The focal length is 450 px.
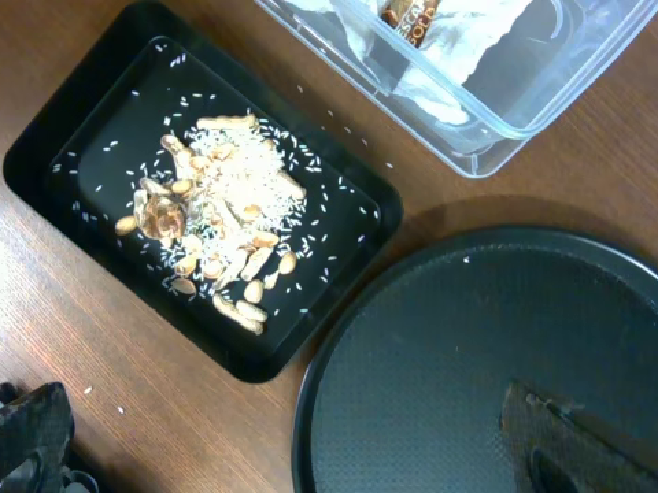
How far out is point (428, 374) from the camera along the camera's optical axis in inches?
14.90

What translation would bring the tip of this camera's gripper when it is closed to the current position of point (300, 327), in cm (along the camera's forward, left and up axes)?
(27.5, 1.5, -3.4)

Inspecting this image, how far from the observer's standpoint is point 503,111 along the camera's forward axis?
15.05 inches

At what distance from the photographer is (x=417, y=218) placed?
38.4cm

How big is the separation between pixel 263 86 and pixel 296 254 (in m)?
0.137

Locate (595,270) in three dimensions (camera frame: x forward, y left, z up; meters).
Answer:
(0.389, -0.221, -0.020)

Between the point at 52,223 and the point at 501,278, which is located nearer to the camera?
the point at 52,223

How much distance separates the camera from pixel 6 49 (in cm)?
36.3

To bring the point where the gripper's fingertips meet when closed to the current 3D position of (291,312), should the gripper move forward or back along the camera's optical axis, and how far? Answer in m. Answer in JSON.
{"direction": "forward", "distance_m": 0.278}

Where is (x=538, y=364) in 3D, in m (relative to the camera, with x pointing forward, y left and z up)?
(0.385, -0.173, -0.099)

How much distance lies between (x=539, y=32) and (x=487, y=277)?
21.1 centimetres

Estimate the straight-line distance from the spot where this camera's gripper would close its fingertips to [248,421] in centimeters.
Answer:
30.4

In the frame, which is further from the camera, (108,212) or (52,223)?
(108,212)

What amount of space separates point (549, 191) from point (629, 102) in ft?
0.340

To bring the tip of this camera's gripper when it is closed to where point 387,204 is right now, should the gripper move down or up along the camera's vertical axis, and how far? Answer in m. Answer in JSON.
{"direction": "up", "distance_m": 0.068}

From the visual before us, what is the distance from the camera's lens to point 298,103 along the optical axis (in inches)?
14.91

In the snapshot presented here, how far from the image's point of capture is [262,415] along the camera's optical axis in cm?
37.1

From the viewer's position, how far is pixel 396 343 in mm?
377

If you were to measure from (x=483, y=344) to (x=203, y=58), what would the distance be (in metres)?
0.335

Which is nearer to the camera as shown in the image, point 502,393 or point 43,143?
point 43,143

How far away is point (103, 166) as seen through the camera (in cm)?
36.4

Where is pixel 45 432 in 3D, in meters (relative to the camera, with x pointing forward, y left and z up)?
(0.080, 0.054, -0.036)

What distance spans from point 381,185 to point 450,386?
177 millimetres

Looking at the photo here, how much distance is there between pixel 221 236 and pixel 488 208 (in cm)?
22.7

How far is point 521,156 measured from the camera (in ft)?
1.283
